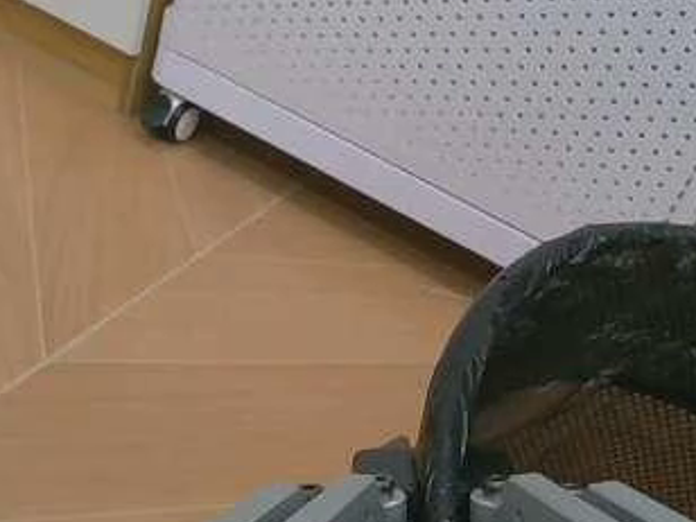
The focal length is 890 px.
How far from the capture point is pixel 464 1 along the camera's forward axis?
0.77 m

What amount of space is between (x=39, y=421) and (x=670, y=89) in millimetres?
545

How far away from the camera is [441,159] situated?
833 mm

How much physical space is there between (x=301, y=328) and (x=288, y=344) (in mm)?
27

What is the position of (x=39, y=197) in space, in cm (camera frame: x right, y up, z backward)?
(-27.8, 5.7, -81.4)

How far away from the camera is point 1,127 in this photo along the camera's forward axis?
2.911ft

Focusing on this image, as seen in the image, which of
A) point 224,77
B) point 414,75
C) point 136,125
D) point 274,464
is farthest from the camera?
point 136,125

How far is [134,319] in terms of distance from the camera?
2.363 ft

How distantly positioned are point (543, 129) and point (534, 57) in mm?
64

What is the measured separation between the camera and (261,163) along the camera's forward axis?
987 mm

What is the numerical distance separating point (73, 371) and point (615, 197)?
1.546 feet

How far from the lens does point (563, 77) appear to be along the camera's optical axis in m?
0.75

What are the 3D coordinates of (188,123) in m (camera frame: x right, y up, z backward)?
(-0.169, 0.147, -0.957)

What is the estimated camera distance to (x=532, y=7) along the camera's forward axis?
74.2 centimetres

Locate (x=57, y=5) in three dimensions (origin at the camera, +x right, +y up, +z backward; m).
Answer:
(-0.305, 0.268, -0.945)

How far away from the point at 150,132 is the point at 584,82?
46.0 cm

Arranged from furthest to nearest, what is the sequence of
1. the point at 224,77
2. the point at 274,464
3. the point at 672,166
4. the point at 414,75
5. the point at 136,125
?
the point at 136,125, the point at 224,77, the point at 414,75, the point at 672,166, the point at 274,464

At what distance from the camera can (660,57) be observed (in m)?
0.71

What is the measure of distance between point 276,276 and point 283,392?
151 millimetres

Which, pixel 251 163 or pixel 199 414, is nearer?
pixel 199 414

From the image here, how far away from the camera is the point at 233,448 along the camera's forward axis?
641 mm

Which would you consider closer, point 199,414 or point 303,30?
point 199,414

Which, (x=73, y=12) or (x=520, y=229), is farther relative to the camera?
(x=73, y=12)
